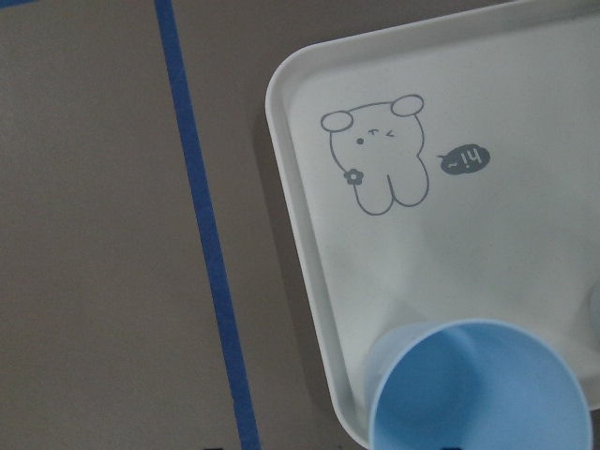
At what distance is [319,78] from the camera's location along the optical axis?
253mm

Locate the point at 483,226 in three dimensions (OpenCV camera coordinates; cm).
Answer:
(10.3, -0.1, 24.5)

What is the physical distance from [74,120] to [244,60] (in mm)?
104

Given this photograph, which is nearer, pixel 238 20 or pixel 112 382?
pixel 112 382

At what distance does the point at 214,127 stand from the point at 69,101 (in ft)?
0.281

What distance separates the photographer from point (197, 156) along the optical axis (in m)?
0.249

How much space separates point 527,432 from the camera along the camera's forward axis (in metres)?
0.209

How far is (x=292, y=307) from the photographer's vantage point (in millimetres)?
240

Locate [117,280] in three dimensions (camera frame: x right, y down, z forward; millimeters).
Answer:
(-101, 29, 241)

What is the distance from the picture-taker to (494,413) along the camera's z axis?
223mm

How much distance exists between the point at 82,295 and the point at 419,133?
8.25 inches

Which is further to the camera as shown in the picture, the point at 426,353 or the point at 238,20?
the point at 238,20

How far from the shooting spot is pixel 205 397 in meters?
0.234

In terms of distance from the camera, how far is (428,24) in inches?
10.00

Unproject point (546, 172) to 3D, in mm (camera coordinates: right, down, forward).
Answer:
(140, -32, 249)

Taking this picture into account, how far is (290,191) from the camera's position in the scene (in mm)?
245

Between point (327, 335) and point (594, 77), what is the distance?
0.217 m

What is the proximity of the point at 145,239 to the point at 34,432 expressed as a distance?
0.118 m

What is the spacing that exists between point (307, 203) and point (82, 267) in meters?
0.130

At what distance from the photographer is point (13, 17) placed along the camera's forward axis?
259 mm
